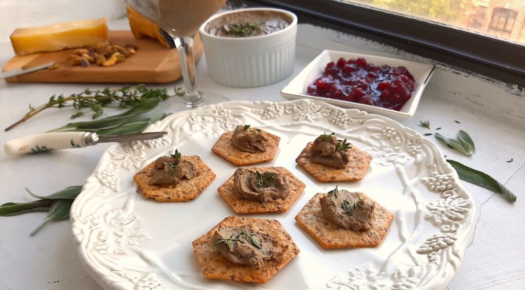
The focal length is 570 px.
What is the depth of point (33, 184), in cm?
43.3
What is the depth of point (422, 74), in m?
0.494
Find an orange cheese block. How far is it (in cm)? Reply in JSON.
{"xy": [60, 36], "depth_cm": 59.6}
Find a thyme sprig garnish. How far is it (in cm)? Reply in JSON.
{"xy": [100, 100], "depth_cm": 51.9}
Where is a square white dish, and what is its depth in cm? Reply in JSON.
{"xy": [334, 56], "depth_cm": 53.1}
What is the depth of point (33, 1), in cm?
67.3
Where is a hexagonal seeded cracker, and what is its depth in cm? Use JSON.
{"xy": [243, 271], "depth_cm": 34.0}
